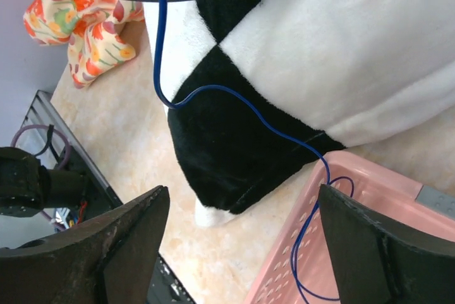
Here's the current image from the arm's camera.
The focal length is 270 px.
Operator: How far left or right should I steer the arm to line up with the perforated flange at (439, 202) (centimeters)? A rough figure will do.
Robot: Right by 11cm.
